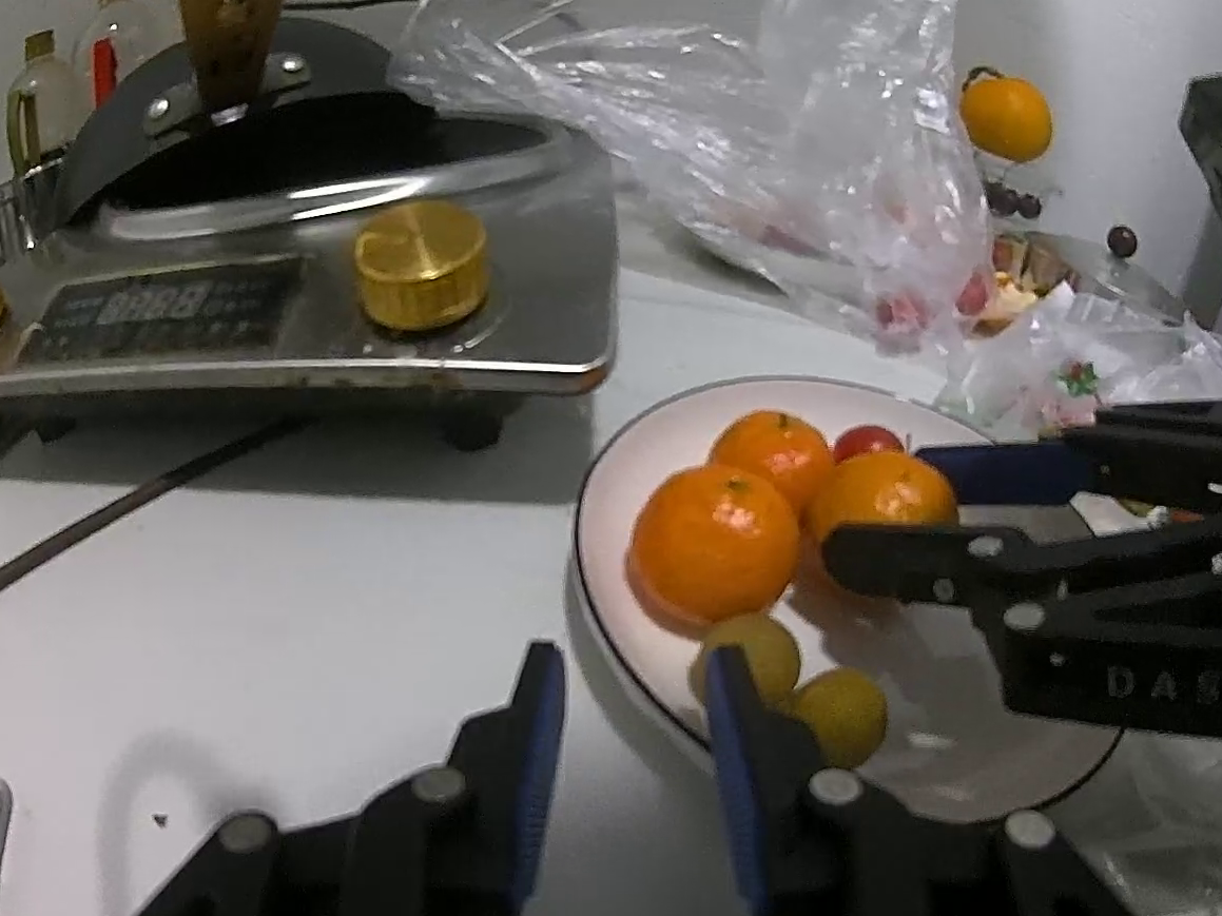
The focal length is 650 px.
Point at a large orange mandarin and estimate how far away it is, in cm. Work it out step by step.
Location: (717, 539)
Edges: (635, 524), (794, 573)
Apparent size = √((794 − 635)² + (573 − 524)²) = 166 px
True size ≈ 4.3 cm
Distance = focal length × true size / apparent size = 650 × 4.3 / 166 = 16.8 cm
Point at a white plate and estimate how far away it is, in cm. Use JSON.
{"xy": [957, 757], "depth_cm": 14.5}
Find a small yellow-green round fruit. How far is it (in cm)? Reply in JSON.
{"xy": [846, 709], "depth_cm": 13.3}
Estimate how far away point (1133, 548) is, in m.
0.093
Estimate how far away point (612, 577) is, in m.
0.163
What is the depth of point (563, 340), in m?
0.176
